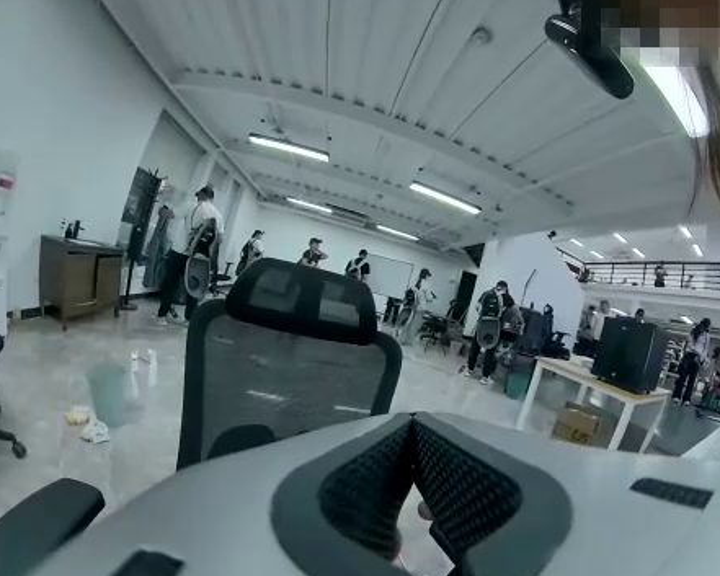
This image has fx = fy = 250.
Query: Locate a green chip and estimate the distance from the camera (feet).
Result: green chip not found
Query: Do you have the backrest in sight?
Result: yes
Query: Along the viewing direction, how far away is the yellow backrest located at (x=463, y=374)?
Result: no yellow backrest in this image
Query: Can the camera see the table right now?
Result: yes
